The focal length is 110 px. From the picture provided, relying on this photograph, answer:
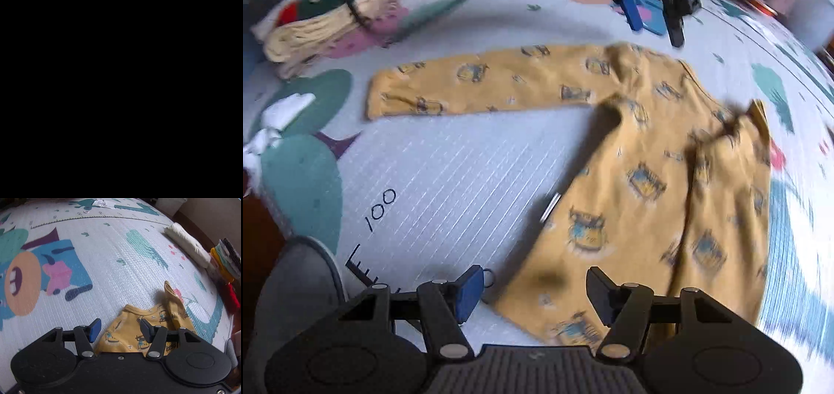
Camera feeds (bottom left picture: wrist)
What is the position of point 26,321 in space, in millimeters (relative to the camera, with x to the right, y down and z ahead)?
(-162, 44, 138)

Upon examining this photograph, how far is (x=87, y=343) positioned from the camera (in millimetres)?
69

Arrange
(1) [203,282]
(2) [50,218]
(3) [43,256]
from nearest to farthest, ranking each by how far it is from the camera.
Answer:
(3) [43,256], (2) [50,218], (1) [203,282]

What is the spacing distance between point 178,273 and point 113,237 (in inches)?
9.80

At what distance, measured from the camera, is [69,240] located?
0.827 feet

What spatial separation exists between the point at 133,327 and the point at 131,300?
0.06m

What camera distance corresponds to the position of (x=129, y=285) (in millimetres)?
247

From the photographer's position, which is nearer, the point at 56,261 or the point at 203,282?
the point at 56,261

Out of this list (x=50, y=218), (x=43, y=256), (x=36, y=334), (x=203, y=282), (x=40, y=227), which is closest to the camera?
(x=36, y=334)

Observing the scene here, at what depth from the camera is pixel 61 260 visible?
0.22 metres

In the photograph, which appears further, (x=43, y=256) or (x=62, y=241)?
(x=62, y=241)

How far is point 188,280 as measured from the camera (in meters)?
0.36

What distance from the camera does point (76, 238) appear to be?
264mm

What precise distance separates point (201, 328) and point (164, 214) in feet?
3.71

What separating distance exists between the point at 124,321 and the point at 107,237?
25.6cm

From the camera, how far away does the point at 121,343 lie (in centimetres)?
16.9

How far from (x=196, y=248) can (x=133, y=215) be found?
0.38 meters

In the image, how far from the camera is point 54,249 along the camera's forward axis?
223 mm

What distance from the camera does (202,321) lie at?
286 mm

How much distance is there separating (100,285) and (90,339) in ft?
0.47

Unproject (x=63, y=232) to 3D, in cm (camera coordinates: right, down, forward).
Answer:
(-16.7, -18.5, 25.9)

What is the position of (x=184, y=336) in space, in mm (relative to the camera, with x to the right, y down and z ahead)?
(48, 30, 71)

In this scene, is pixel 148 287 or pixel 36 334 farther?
pixel 148 287
